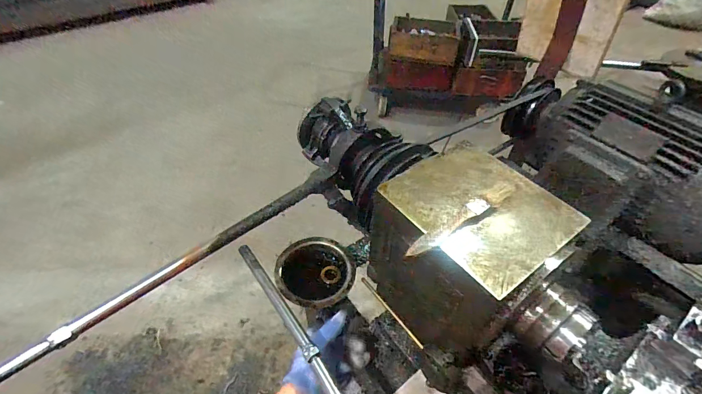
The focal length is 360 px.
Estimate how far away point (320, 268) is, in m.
0.594
